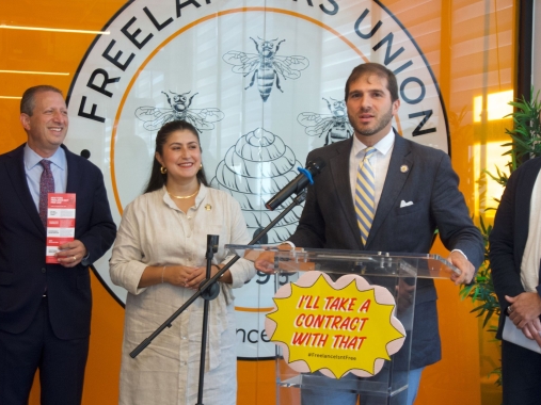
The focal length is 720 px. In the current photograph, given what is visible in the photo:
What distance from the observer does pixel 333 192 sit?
2673mm

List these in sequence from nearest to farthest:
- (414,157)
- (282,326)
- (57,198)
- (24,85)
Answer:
1. (282,326)
2. (414,157)
3. (57,198)
4. (24,85)

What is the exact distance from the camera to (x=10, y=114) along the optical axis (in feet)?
13.7

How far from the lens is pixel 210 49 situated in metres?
4.44

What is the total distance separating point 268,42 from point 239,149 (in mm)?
699

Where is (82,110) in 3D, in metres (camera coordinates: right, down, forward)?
(-1.12, -0.55, 4.28)

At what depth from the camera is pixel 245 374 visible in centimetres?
447

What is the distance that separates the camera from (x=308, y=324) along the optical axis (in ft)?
6.82

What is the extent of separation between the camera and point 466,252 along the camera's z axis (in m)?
2.39

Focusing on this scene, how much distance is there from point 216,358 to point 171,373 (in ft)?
0.65

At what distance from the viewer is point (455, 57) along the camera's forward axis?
4750 mm

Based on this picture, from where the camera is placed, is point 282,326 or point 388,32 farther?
point 388,32

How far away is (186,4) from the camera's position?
442 centimetres

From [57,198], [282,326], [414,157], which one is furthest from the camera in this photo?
[57,198]

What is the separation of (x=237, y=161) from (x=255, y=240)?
214 centimetres

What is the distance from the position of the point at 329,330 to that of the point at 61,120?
1963 millimetres

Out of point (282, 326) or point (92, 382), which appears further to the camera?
point (92, 382)

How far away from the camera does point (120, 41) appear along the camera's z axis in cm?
433

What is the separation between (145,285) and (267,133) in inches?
66.5

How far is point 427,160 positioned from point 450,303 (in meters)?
2.30

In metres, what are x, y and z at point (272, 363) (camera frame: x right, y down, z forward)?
(0.01, 1.00, 4.51)

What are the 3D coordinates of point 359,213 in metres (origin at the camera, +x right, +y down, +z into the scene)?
(0.32, 0.04, 2.61)

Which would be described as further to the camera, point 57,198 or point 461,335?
point 461,335
